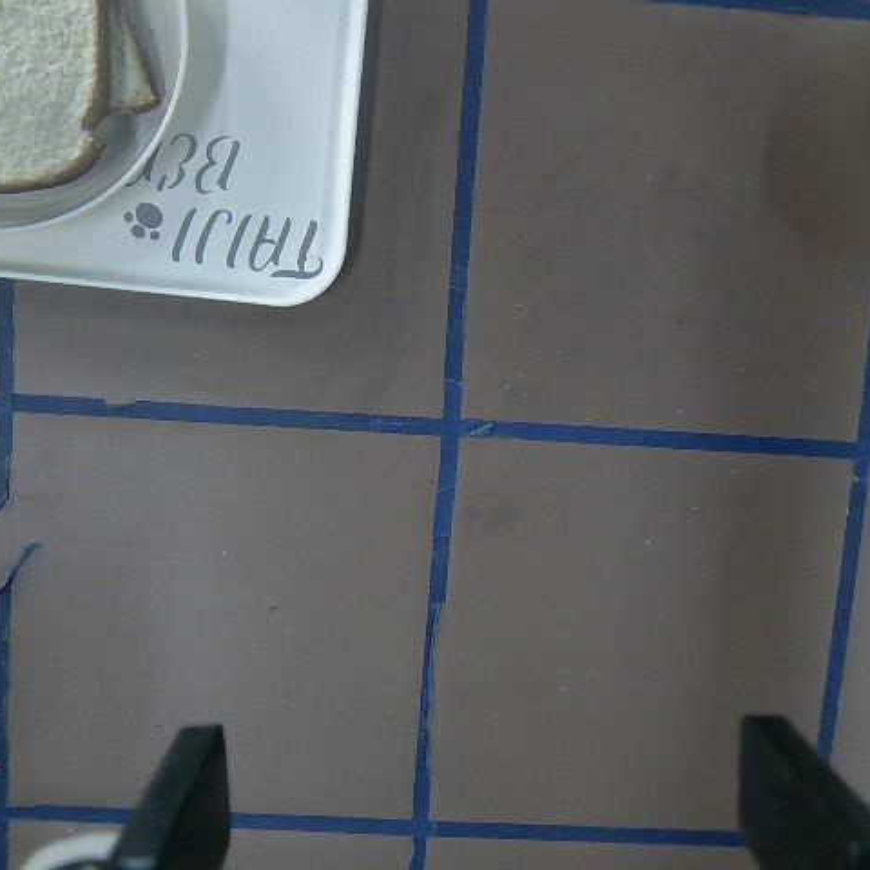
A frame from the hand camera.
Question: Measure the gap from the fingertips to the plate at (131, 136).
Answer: 387mm

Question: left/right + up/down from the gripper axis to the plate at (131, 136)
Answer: left by 161mm; up by 181mm

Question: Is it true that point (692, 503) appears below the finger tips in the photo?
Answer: no

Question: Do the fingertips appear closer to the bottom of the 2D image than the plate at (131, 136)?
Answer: yes

